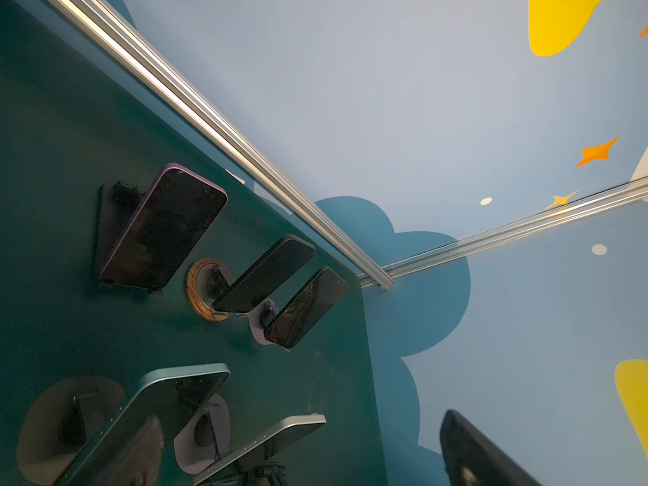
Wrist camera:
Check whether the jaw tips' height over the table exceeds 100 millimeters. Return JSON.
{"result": true}

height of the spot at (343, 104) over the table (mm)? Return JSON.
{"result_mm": 237}

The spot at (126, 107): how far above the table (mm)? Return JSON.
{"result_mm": 0}

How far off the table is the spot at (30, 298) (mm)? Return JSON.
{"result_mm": 0}

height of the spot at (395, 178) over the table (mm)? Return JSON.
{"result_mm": 247}

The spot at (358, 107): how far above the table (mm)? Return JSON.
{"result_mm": 254}

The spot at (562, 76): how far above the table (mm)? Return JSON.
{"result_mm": 521}

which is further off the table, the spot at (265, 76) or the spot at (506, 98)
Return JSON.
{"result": "spot at (506, 98)"}

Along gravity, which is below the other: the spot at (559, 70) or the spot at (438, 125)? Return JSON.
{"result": "spot at (438, 125)"}

